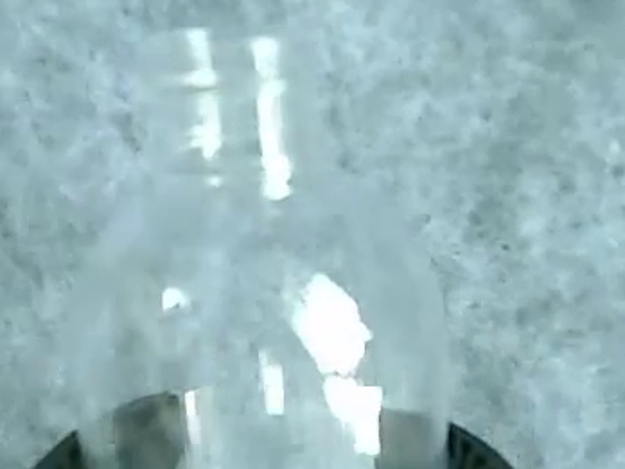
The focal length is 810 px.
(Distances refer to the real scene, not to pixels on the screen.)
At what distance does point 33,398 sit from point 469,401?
0.085 metres

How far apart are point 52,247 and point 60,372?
23 mm

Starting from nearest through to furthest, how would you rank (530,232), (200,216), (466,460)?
1. (466,460)
2. (200,216)
3. (530,232)

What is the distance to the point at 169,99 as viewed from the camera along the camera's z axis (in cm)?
13.9

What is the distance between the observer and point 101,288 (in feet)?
0.458

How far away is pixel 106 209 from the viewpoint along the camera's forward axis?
14.2 centimetres

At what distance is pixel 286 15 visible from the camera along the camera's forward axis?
0.471ft

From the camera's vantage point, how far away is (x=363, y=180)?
14.8 cm

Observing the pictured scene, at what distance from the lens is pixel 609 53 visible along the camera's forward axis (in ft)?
0.515

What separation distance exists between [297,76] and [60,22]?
0.041 metres

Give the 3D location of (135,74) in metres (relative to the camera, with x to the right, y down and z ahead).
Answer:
(-0.030, -0.027, 0.140)

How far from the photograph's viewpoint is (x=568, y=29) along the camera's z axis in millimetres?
154

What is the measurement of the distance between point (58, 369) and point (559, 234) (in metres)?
0.100

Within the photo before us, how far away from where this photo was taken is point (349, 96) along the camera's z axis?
0.486 feet

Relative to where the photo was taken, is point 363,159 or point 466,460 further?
point 363,159

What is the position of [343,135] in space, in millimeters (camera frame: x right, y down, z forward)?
(6, -18, 147)

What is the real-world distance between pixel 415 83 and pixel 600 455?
0.292ft

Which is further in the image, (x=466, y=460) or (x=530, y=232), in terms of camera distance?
(x=530, y=232)

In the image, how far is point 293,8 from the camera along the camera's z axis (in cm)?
14.4

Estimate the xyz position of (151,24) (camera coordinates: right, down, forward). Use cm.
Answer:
(-2.7, -3.6, 13.9)

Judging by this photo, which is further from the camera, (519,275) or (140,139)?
(519,275)

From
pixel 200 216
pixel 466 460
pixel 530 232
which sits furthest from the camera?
pixel 530 232

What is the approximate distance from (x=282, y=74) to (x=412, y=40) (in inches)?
1.00
